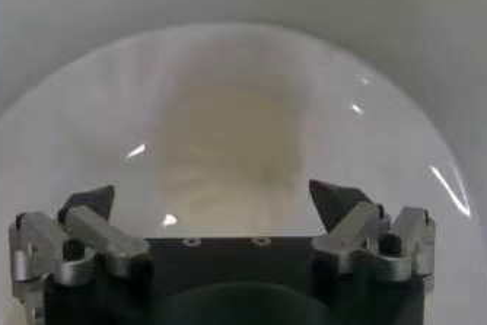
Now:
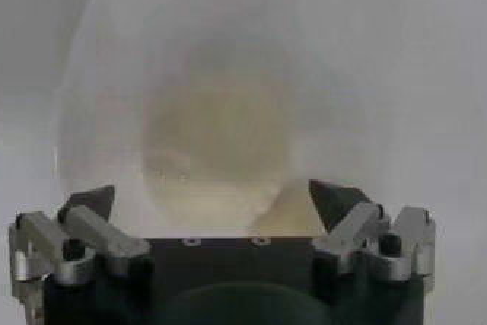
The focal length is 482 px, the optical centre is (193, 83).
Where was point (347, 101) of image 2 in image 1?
hidden
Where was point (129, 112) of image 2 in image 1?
out of view
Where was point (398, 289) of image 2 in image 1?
on the gripper
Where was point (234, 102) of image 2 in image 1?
hidden
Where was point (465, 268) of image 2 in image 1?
out of view
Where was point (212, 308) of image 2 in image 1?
on the gripper
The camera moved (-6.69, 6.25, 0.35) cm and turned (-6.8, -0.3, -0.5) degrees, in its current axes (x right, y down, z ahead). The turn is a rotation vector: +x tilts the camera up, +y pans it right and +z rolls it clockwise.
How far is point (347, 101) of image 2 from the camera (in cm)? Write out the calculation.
In image 1: hidden, so can't triangulate
Depth by eye ≈ 27.8 cm
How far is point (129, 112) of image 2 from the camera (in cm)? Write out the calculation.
In image 1: out of view, so can't triangulate
Depth by eye ≈ 24.9 cm
